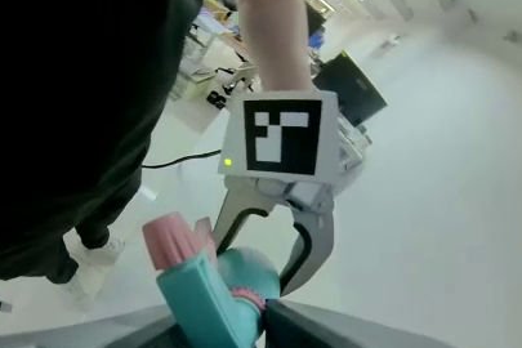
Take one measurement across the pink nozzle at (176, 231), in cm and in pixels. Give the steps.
Actual size ≈ 1.6 cm
Edges: (173, 213), (183, 260)
Size in the image = √((183 - 173)² + (260 - 213)²) = 48 px
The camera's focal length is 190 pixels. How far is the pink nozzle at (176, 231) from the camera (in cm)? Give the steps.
Depth = focal length × actual size / size in the image = 190 × 1.6 / 48 = 6.3 cm
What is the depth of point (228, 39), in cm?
106.7
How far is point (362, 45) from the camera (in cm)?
252.6
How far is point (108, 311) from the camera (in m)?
0.23
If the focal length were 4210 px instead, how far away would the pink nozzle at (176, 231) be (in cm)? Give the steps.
Depth = focal length × actual size / size in the image = 4210 × 1.6 / 48 = 140.3 cm
